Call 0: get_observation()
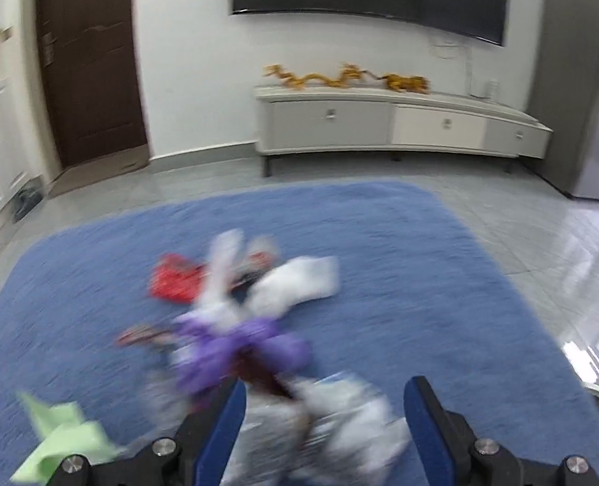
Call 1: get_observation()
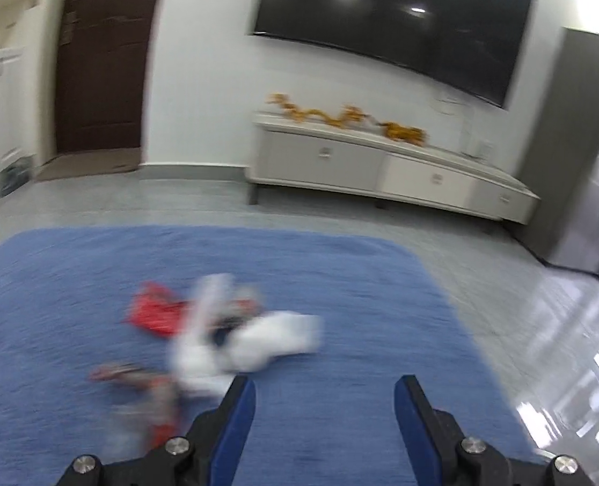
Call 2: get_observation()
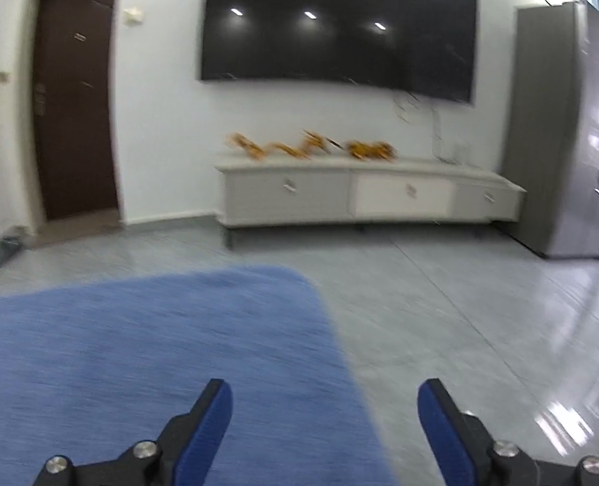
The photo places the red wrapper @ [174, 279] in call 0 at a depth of 26 centimeters.
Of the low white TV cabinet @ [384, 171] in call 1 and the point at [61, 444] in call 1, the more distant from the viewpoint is the low white TV cabinet @ [384, 171] in call 1.
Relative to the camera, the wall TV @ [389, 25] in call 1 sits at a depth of 137 centimeters.
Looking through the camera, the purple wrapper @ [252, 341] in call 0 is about 16 centimeters away.
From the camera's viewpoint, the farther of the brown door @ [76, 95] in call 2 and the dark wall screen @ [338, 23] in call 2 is the brown door.
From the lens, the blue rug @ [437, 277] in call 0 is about 28 centimeters away.
